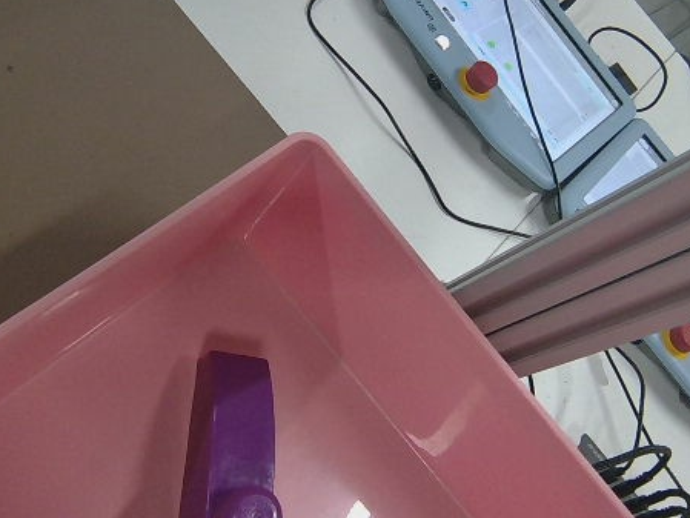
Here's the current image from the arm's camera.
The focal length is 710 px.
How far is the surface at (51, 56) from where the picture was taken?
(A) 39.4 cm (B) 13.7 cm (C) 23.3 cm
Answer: A
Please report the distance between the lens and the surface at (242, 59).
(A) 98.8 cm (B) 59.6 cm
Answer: B
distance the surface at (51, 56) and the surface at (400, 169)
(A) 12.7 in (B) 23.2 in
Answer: A
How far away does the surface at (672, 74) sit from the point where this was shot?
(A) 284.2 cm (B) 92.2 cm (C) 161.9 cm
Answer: B
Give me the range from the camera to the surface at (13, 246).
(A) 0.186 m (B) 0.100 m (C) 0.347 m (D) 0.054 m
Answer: C
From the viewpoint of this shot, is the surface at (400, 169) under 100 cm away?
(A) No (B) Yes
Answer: B
